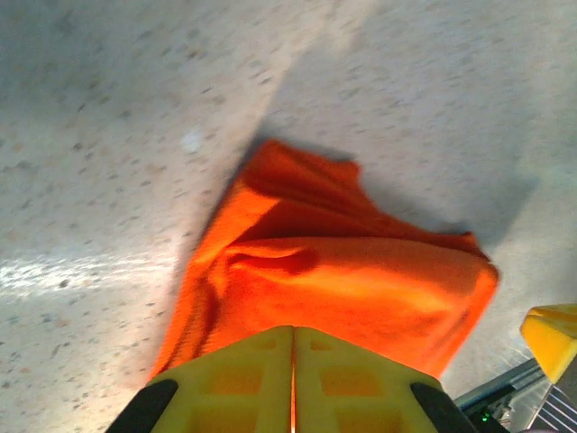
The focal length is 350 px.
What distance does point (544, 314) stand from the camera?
242 mm

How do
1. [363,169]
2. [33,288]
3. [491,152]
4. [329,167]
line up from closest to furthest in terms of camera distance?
[33,288]
[329,167]
[363,169]
[491,152]

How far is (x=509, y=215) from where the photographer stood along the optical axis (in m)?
0.304

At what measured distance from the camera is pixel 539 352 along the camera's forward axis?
0.227 m

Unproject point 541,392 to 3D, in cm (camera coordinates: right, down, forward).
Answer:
(46.1, 32.2, 63.3)

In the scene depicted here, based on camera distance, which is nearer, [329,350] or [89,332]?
[329,350]

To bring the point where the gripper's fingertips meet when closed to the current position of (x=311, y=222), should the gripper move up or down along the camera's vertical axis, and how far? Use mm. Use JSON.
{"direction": "up", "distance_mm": 31}

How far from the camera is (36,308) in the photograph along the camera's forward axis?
0.443 feet

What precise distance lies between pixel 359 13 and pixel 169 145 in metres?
0.102

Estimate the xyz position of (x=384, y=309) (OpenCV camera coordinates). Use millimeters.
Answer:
(54, 53, 196)

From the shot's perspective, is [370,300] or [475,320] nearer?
[370,300]

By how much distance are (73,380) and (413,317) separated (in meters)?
0.179

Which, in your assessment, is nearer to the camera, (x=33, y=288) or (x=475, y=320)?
(x=33, y=288)

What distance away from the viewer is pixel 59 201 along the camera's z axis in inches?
4.91

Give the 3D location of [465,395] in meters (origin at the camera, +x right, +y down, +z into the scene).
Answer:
(0.222, 0.225, 0.435)

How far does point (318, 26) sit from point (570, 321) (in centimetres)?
24.6

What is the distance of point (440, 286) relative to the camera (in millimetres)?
202

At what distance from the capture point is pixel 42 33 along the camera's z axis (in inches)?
4.14

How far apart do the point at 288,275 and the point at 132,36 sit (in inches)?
4.30

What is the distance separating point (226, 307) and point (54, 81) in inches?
4.28

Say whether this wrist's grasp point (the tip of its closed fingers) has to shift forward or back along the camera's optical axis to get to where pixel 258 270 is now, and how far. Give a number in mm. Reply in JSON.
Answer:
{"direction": "forward", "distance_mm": 62}

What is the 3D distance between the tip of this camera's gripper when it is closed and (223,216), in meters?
0.070

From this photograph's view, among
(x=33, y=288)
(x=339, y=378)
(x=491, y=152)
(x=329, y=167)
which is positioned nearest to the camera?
(x=339, y=378)

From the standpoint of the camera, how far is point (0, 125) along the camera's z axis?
0.356 feet

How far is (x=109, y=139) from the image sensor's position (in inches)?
4.92

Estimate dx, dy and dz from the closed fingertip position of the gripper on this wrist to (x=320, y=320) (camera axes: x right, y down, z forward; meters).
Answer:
(0.015, 0.020, 0.089)

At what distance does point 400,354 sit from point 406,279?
6.6 centimetres
